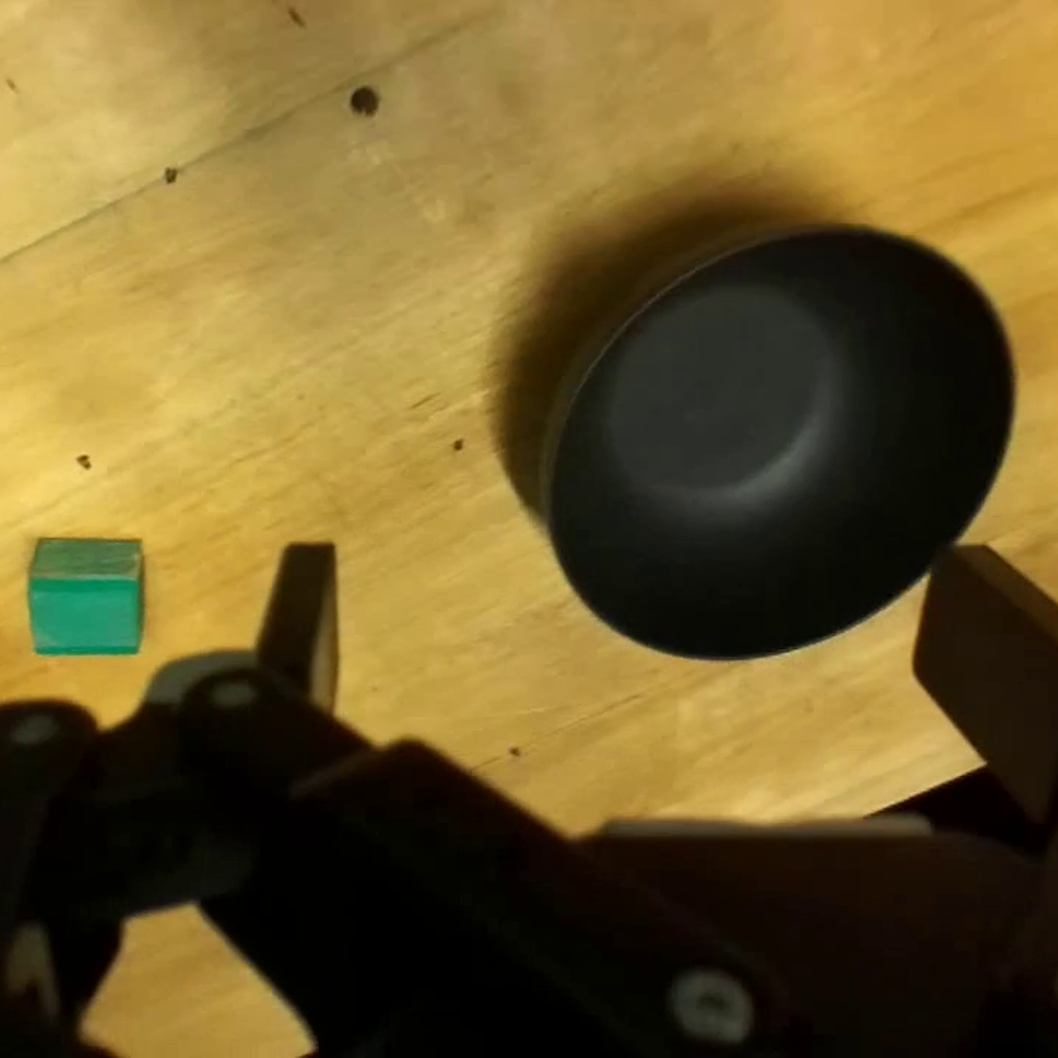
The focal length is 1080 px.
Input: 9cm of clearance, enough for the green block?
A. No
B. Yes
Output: B
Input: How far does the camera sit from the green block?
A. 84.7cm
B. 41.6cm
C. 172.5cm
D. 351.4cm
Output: B
